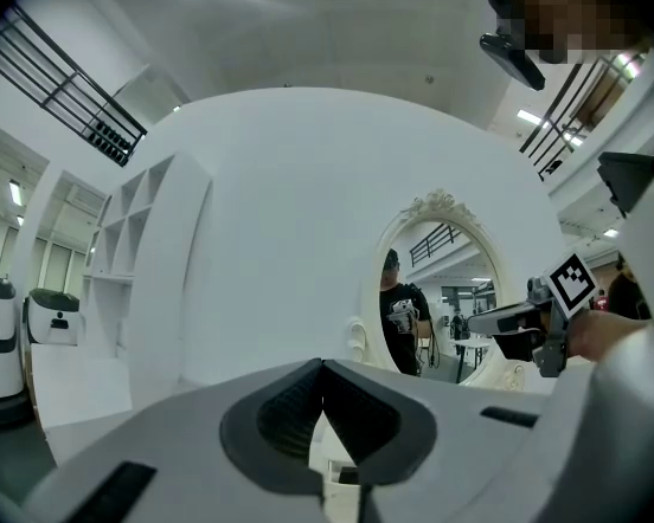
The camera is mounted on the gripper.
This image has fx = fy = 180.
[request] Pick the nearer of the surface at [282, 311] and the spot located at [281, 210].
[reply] Should be the surface at [282, 311].
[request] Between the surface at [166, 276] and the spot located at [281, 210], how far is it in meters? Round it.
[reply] I get 0.57 m.
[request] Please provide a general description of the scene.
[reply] The photo shows a bright, mostly white interior viewed from just behind a dark gripper. An ornate framed piece reflecting a person in dark clothing stands near a large white wall, with open compartments to the left. Black railings are visible at an upper level, and a device bearing a square black-and-white marker is on the right.
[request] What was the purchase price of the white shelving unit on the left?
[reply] The photo cannot show that.
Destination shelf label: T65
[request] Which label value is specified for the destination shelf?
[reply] The specified destination shelf label is T65.
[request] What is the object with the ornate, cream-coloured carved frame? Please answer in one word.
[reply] Mirror
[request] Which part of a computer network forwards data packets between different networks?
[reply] A router.
